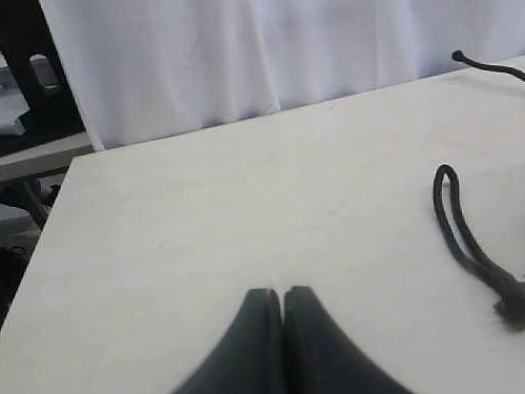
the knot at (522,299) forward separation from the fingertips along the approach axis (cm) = 19.4
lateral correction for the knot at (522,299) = right
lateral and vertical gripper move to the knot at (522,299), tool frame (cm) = right by 15.6, then down by 10.0
